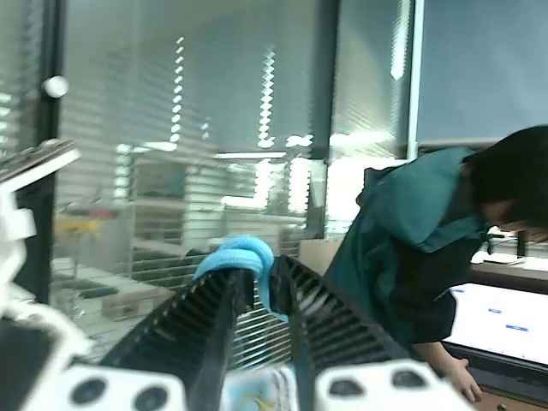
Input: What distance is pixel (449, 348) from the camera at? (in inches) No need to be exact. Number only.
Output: 43
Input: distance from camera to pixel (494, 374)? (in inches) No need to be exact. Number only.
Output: 40
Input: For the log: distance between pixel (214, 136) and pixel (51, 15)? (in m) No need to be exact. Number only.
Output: 0.39
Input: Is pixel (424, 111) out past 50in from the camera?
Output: yes
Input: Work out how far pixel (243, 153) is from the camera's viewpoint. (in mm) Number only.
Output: 990
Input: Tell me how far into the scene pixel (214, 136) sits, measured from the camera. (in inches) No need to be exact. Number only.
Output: 36
